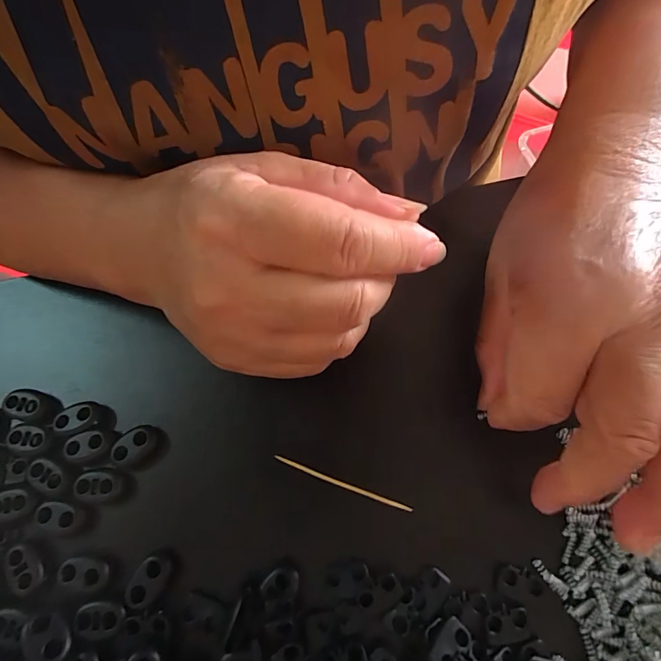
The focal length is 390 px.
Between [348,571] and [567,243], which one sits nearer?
[567,243]

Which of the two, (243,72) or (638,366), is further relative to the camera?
(243,72)

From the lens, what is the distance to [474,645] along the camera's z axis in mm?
148

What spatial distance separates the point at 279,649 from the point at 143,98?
20.9 cm

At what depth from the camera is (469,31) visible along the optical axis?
14.4 cm

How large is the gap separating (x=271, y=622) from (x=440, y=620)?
0.212ft

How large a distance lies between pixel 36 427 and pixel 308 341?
14.3 cm

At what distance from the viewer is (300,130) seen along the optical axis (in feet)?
0.525

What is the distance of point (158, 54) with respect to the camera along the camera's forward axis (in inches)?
5.60

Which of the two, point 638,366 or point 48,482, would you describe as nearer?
point 638,366

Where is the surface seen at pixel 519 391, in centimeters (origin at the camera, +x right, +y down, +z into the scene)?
(6.5, 2.1, 13.6)

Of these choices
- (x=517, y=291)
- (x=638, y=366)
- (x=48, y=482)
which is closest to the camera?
(x=638, y=366)

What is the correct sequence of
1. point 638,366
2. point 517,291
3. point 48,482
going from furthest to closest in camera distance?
point 48,482
point 517,291
point 638,366

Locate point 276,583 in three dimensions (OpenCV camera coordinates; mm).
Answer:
(-21, 100, 157)

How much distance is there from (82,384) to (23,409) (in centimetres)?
57.2

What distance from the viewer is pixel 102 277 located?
6.97 inches

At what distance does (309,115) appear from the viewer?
0.157m

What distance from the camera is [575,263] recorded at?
12.5 cm

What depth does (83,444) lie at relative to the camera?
17.9 centimetres

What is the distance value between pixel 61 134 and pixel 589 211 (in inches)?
7.66

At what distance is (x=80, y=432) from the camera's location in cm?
18.2

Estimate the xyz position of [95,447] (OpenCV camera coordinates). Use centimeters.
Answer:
(-10.6, 5.3, 17.8)

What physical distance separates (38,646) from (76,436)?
7.8cm
